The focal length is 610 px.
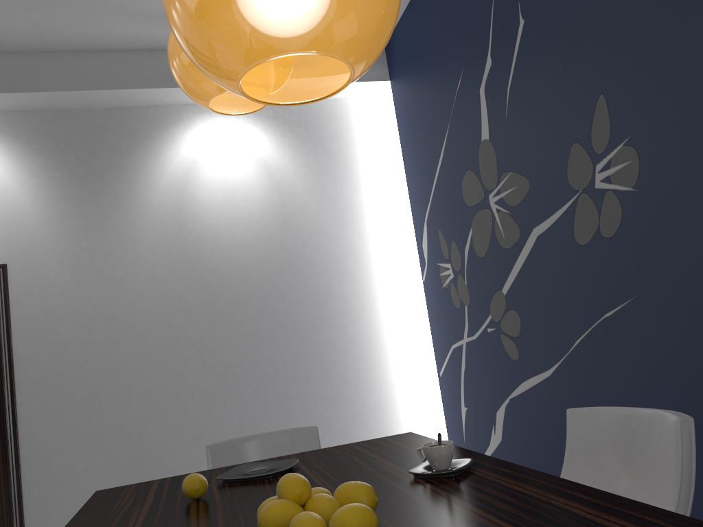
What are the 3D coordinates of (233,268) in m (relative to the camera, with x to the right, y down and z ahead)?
(-0.91, 0.04, 4.68)

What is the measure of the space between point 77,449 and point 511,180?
3392 millimetres

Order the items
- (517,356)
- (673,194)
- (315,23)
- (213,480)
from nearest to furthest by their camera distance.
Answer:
(315,23), (213,480), (673,194), (517,356)

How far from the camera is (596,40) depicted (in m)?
2.50

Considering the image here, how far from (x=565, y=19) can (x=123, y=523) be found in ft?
8.43

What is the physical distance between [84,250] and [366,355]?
88.9 inches

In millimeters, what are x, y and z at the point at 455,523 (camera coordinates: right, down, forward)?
(192, 481, 1124)

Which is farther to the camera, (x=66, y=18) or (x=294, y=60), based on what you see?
(x=66, y=18)

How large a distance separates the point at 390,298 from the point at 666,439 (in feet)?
10.5

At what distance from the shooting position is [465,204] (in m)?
3.84

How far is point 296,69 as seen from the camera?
1083mm

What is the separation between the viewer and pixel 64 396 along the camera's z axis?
4.26m

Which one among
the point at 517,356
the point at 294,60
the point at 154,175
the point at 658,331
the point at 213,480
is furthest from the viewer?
the point at 154,175

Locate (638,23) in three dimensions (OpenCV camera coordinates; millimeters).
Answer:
(1070, -895, 2272)

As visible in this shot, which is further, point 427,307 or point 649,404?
point 427,307

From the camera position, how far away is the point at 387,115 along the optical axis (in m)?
5.20

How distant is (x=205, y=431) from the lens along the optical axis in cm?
444

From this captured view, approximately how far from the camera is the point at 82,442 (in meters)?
4.24

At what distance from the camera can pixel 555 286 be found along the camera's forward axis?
117 inches

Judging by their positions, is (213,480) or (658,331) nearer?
(213,480)

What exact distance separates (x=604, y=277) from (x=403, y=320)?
8.01ft

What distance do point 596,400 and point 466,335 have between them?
133cm

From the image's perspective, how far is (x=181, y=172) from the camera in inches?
185
